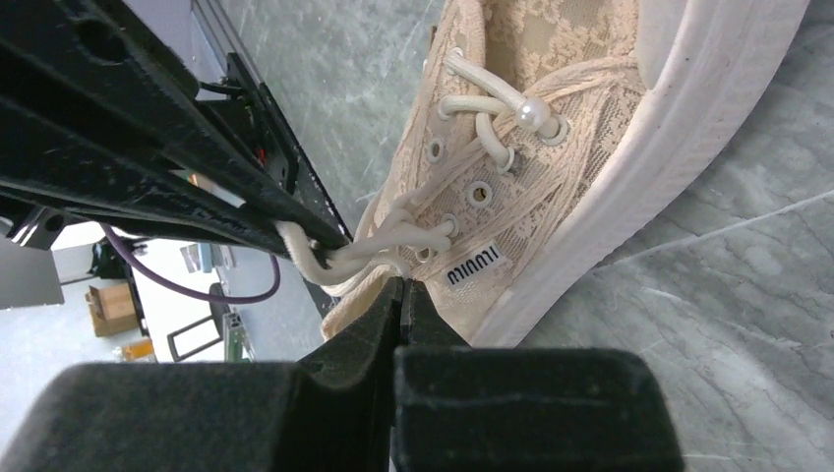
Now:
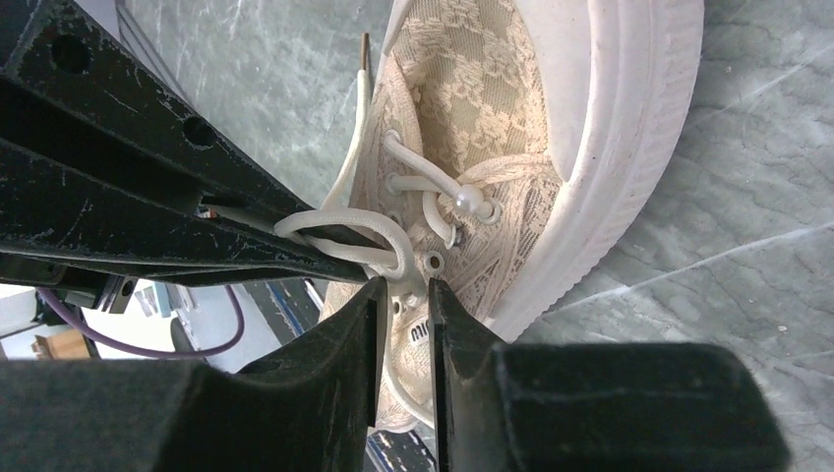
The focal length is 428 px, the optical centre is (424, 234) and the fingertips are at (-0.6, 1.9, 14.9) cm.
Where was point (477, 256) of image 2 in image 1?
[535, 182]
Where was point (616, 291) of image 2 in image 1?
[682, 242]
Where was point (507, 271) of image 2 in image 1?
[569, 198]
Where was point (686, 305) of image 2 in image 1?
[766, 256]
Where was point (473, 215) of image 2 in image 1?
[535, 135]
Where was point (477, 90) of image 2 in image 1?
[555, 4]
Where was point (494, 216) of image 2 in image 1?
[559, 136]
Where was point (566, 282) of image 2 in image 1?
[629, 225]
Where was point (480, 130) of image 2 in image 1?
[553, 49]
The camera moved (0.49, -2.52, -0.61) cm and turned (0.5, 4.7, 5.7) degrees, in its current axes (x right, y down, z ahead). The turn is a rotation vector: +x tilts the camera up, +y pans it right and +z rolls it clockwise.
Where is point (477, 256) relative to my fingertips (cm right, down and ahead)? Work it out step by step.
Match in image 1: (535, 182)
Lens distortion: small
Without the rotation = (535, 182) rotated by (-0.5, -4.7, -5.7) degrees = (493, 178)
Parallax in y = 178 - 256 = -78 px
Pixels from centre = 178 - 234 = -56 px
Depth = (focal length · move down - pixels from centre · move ahead) / parallax = (428 · (-2.52) - (-56) · (-0.61)) / (-78) = (-1078.56 - 34.16) / (-78) = -1112.72 / (-78) = 14.3 cm
Right of the camera = (x - centre x) · depth / focal length = (477 - 424) · 14.3 / 428 = 1.8 cm
Down from the camera = (y - centre y) · depth / focal length = (256 - 234) · 14.3 / 428 = 0.7 cm
From the fingertips = (right, down, depth) - fingertips = (1.8, 0.7, 14.3) - (-0.6, 1.9, 14.9) = (2.4, -1.2, -0.6) cm
Between the fingers? maybe
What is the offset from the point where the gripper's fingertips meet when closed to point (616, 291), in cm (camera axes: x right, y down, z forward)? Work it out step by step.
Match in image 1: (682, 242)
Lens distortion: small
Without the rotation = (682, 242) rotated by (-0.5, -4.7, -5.7) degrees = (636, 222)
Parallax in y = 222 - 291 = -69 px
Pixels from centre = 222 - 234 = -12 px
Depth = (focal length · move down - pixels from centre · move ahead) / parallax = (428 · (-2.52) - (-12) · (-0.61)) / (-69) = (-1078.56 - 7.32) / (-69) = -1085.88 / (-69) = 15.7 cm
Right of the camera = (x - centre x) · depth / focal length = (616 - 424) · 15.7 / 428 = 7.0 cm
Down from the camera = (y - centre y) · depth / focal length = (291 - 234) · 15.7 / 428 = 2.1 cm
From the fingertips = (right, down, depth) - fingertips = (7.0, 2.1, 15.7) - (-0.6, 1.9, 14.9) = (7.6, 0.2, 0.8) cm
Between the fingers? no
